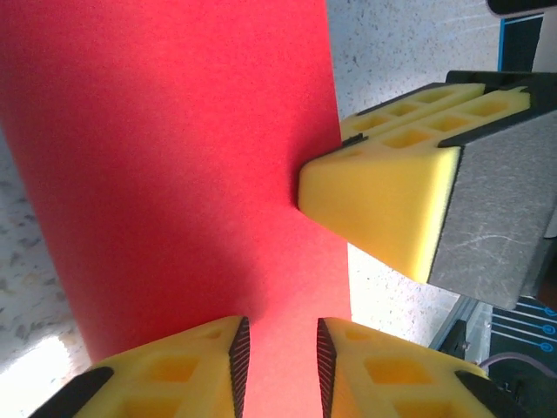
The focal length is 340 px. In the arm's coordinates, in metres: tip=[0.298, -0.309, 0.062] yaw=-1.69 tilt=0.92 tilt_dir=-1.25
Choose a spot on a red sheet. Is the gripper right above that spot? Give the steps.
Red sheet: at (124, 185)
Spot straight below the gripper: (246, 317)
Offset right in the picture ~ -0.027 m
Offset up in the picture ~ 0.041 m
Picture right, in the arm's axes = (cos(yaw), sin(yaw)) = (cos(-1.69), sin(-1.69)) = (-0.119, -0.993)
Picture up, in the arm's axes = (-sin(yaw), cos(yaw)) = (0.993, -0.119)
Move = offset right * picture right + offset up * picture up = -0.027 * (-0.119, -0.993) + 0.041 * (0.993, -0.119) = (0.044, 0.022) m
New position = tip + move = (0.298, -0.309) + (0.044, 0.022) = (0.342, -0.287) m
Distance to move = sqrt(0.044**2 + 0.022**2) = 0.049 m
Lined up (within 0.02 m)? 0.049 >= 0.02, so no
